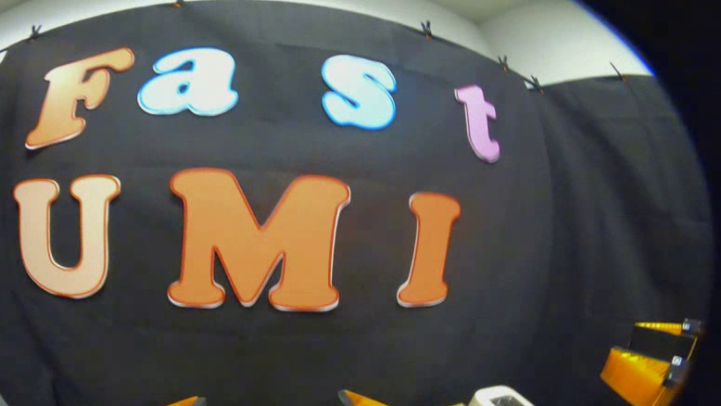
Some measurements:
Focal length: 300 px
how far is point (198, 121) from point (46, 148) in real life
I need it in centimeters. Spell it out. thirty-five centimetres
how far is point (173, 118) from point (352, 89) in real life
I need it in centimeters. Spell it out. thirty-six centimetres
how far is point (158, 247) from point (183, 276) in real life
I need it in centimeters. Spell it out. eight centimetres
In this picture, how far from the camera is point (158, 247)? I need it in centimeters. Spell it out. forty-four centimetres
